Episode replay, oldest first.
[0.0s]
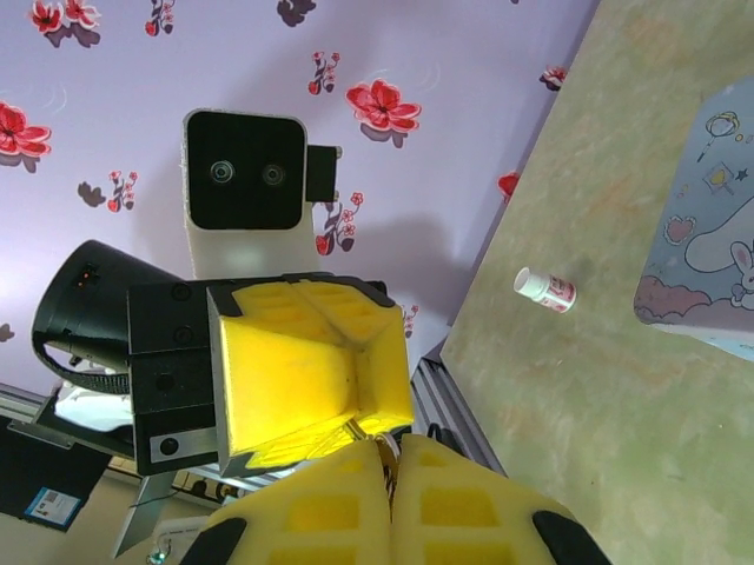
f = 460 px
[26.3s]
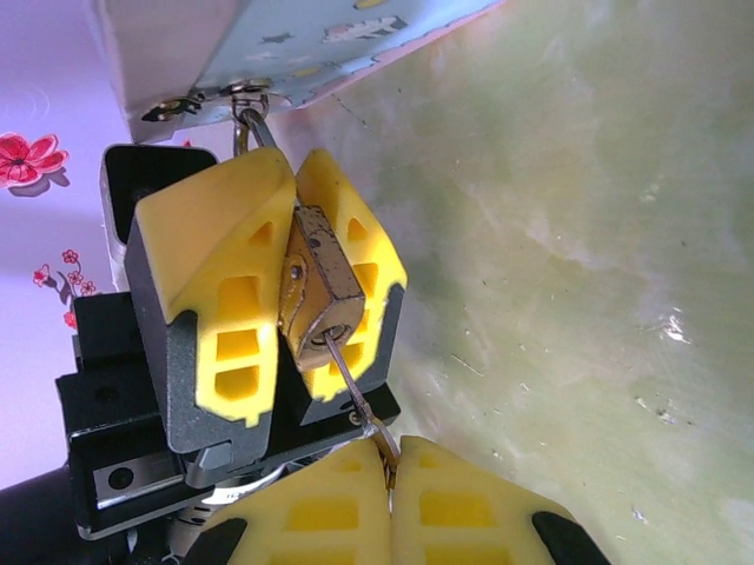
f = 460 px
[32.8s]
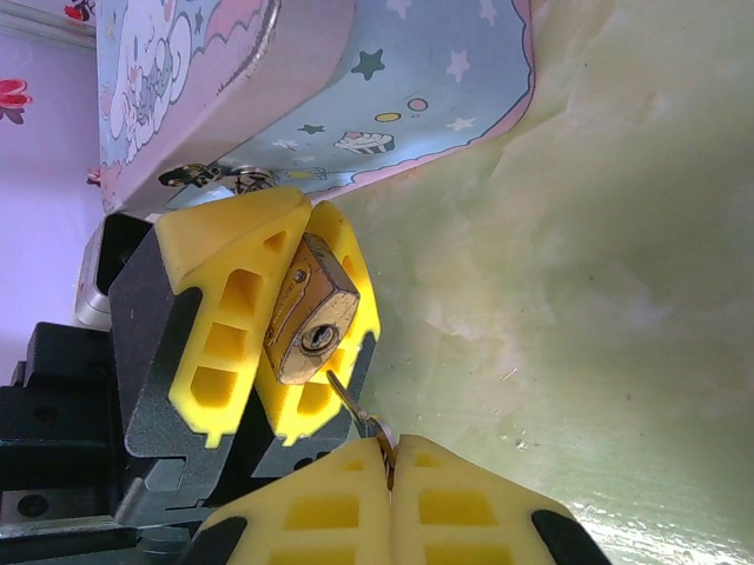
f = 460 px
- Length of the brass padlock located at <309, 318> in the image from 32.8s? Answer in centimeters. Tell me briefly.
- 3 centimetres.
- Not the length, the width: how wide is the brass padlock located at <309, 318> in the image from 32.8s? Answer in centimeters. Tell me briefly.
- 2 centimetres wide.
